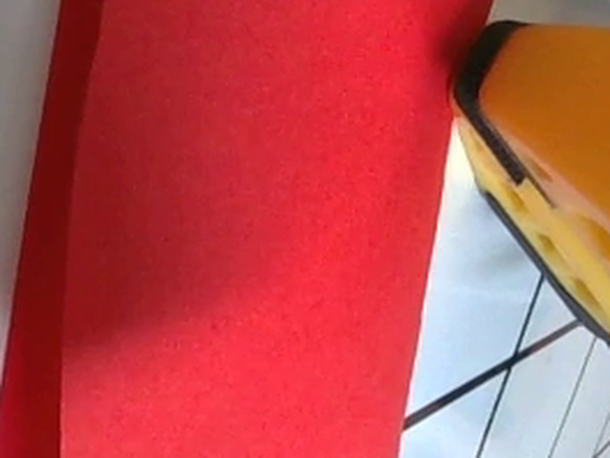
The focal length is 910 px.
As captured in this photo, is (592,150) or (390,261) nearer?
(592,150)

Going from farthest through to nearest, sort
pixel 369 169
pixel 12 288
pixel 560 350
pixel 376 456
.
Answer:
pixel 560 350, pixel 376 456, pixel 369 169, pixel 12 288

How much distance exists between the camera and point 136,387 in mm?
108

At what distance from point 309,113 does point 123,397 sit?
4.3 centimetres

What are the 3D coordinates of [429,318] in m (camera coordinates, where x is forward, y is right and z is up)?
(0.191, 0.025, -0.018)

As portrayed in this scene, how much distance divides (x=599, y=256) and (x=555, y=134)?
0.024 metres

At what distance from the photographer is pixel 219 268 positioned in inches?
4.50

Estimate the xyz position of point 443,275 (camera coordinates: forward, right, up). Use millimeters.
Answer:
(189, 27, -9)

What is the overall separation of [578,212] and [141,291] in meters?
0.069

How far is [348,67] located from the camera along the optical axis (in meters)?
0.124

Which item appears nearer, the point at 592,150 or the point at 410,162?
the point at 592,150

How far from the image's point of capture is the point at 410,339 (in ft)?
0.586

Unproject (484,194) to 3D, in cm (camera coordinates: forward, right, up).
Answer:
(19.0, 3.6, 0.7)

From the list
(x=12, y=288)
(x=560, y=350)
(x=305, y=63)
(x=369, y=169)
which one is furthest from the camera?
(x=560, y=350)

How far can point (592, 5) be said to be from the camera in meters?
0.205

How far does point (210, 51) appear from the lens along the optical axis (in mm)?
98

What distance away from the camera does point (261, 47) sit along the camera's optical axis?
0.106 m

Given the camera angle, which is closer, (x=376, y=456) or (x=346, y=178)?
(x=346, y=178)

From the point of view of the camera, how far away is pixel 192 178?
104 millimetres

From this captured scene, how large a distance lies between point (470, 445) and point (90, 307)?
18.1cm

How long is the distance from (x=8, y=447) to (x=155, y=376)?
0.81 inches

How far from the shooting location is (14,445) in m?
0.097
